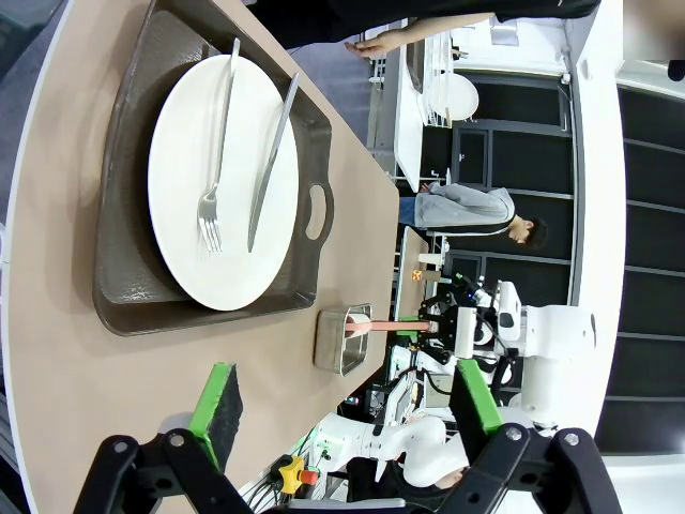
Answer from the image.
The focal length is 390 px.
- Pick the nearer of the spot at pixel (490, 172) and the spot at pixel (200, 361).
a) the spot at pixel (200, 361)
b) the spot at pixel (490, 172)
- a)
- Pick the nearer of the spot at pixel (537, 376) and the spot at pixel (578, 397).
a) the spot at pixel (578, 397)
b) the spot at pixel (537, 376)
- b)
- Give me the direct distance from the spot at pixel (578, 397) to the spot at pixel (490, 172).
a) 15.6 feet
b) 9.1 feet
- b)
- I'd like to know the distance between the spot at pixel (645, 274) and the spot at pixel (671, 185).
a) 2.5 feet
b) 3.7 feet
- b)
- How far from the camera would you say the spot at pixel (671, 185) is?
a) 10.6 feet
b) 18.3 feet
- a)
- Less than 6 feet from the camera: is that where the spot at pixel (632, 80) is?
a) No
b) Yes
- a)
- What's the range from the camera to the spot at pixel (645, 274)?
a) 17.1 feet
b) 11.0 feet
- b)
